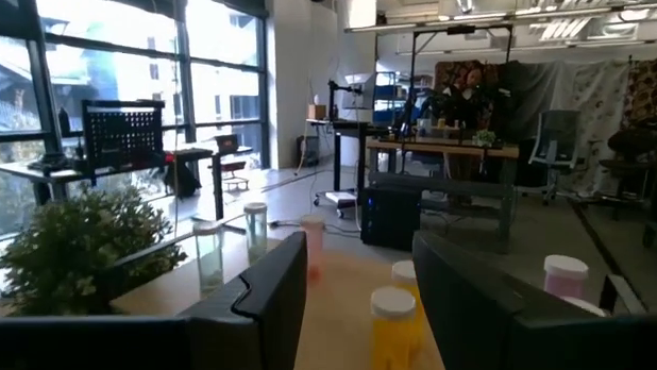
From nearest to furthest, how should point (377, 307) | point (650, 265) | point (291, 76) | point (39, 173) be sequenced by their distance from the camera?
point (377, 307) → point (39, 173) → point (650, 265) → point (291, 76)

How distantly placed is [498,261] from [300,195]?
225.6 centimetres

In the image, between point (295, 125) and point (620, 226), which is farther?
point (295, 125)

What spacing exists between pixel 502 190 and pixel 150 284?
2.77m

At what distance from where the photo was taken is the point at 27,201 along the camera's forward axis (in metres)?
2.64

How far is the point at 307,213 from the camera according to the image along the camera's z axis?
11.470 ft

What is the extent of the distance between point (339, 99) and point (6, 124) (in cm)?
282.0

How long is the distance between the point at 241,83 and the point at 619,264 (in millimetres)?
4335

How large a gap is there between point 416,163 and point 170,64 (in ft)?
9.58

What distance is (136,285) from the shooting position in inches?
14.81

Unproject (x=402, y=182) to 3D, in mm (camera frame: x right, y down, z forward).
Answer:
(604, -22, 2809)

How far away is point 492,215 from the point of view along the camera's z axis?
9.268 feet

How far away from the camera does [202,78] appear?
4047mm

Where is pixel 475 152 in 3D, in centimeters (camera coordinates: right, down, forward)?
(109.3, -24.1, 253.7)

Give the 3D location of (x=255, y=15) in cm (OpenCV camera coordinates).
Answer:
(-97.8, -228.4, 463.5)

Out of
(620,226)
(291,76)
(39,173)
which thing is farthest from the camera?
(291,76)

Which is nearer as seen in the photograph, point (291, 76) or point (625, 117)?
point (625, 117)

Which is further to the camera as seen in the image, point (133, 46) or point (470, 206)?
point (133, 46)

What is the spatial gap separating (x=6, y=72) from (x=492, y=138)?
12.688 feet

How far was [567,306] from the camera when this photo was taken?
6.1cm

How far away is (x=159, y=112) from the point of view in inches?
86.68

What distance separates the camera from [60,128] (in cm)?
305.4

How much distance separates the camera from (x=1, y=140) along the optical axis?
2744mm
